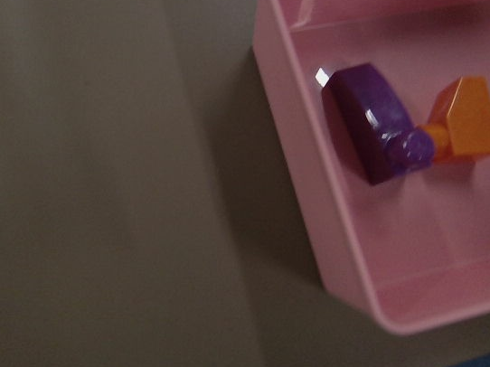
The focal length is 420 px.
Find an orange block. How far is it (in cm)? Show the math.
Location: (463, 127)
Endpoints: (449, 86), (467, 159)
Apparent span = √((467 − 449)² + (159 − 86)²) = 75 px
Real span ≈ 5.9 cm
Depth = focal length × real span ÷ apparent span = 420 × 5.9 ÷ 75 = 33.0 cm
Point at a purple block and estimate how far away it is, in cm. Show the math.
Location: (392, 148)
Endpoints: (356, 67), (406, 171)
Apparent span = √((406 − 356)² + (171 − 67)²) = 115 px
Real span ≈ 8.7 cm
Depth = focal length × real span ÷ apparent span = 420 × 8.7 ÷ 115 = 31.8 cm
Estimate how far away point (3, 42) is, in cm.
33.8
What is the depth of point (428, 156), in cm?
29.4
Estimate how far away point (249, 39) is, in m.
0.35
